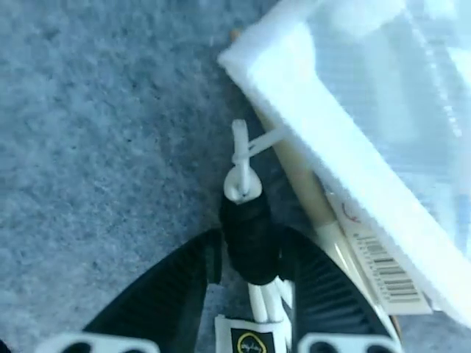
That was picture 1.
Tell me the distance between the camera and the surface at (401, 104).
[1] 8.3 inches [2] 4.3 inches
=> 2
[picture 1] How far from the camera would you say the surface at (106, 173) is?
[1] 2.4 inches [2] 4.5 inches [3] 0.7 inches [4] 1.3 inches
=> 2
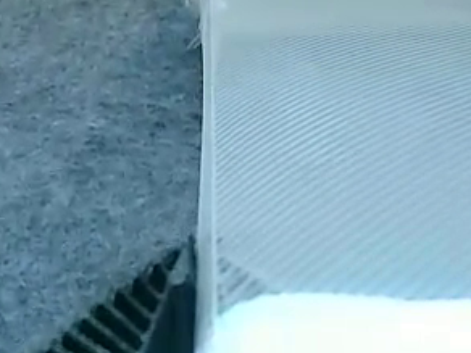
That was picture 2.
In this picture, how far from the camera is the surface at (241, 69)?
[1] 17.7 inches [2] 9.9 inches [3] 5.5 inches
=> 2
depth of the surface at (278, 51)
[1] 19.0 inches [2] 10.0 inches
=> 2
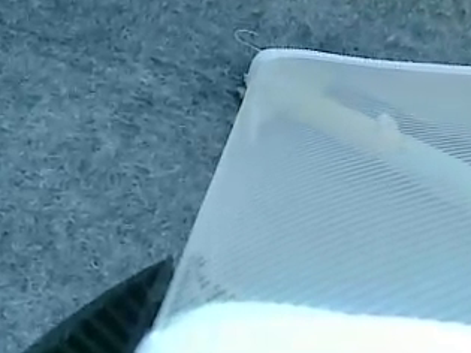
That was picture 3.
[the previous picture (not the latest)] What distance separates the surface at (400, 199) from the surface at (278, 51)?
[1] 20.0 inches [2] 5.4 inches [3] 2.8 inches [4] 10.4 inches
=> 3
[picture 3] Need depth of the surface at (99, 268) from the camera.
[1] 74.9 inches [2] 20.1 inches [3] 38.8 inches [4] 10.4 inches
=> 4
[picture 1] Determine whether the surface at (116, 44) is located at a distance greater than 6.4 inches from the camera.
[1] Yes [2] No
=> 2
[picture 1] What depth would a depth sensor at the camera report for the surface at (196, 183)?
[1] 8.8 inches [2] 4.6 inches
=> 2
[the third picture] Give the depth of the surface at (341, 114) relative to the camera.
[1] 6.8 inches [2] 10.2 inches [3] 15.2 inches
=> 2
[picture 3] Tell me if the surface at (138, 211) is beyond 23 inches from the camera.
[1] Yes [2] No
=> 2
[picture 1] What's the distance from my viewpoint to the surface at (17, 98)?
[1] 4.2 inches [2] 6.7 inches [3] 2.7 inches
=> 1
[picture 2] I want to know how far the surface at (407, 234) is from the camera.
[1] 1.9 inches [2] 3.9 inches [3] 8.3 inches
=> 3
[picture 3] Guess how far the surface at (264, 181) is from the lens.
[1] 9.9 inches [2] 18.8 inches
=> 1
